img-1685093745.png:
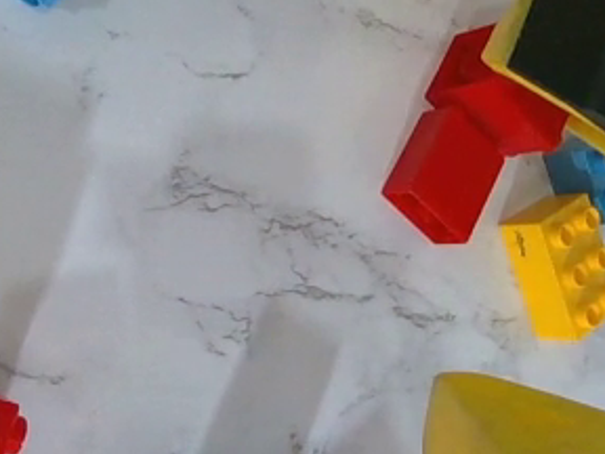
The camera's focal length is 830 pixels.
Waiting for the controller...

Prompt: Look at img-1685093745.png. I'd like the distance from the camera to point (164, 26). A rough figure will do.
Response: 247 mm

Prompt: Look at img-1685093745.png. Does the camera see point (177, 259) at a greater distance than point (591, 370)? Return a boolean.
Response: false

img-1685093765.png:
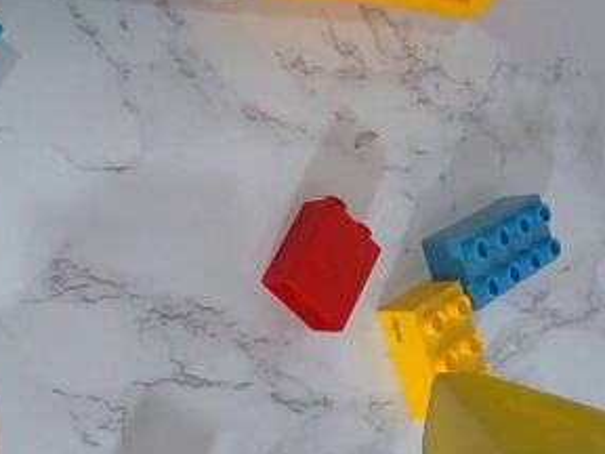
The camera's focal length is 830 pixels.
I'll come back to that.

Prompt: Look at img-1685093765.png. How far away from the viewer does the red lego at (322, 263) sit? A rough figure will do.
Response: 302 mm

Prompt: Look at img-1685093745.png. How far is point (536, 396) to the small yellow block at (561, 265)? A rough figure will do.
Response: 243 mm

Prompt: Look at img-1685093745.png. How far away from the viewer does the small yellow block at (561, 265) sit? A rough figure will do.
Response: 321 mm

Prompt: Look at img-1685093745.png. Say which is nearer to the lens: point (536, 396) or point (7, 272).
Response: point (536, 396)

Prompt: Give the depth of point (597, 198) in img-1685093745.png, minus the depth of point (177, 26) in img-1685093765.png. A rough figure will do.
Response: 49 mm

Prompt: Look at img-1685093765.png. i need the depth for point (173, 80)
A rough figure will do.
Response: 283 mm

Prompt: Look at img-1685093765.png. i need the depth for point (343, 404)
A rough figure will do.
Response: 324 mm

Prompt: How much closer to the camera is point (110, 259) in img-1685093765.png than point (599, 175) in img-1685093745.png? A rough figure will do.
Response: 72 mm

